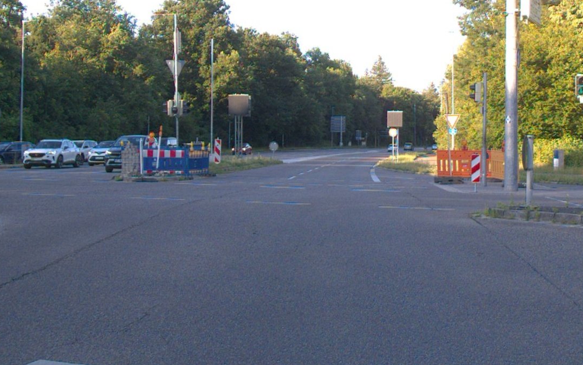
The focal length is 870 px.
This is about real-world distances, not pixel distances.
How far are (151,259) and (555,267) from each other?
4591 millimetres

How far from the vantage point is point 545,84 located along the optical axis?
52141 mm

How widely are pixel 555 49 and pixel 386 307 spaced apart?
48071mm

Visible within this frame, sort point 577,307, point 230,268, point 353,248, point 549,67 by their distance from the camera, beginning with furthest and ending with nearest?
point 549,67, point 353,248, point 230,268, point 577,307

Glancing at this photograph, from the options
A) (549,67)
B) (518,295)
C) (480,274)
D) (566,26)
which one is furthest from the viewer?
(566,26)

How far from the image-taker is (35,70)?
76192mm

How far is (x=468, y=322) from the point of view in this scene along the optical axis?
22.3ft

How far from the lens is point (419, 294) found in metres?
7.94

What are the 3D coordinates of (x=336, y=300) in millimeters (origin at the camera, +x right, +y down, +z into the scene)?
(401, 986, 7739)

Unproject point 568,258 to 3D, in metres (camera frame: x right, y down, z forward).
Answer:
(3.22, 0.85, 9.97)

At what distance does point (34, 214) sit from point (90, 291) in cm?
795

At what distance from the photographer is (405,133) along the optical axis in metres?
64.1

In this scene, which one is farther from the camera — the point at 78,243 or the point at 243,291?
the point at 78,243

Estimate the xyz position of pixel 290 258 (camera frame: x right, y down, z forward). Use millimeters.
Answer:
(-10, 840, 10208)

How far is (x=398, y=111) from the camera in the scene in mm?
63534

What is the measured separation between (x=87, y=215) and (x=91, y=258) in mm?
4997

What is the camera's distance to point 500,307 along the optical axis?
287 inches

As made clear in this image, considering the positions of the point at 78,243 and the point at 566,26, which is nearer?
the point at 78,243

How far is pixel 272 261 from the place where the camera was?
9970mm

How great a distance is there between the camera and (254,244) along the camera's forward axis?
11500mm

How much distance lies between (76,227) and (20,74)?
66.5m

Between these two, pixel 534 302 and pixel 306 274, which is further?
pixel 306 274

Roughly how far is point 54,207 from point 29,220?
2522 mm
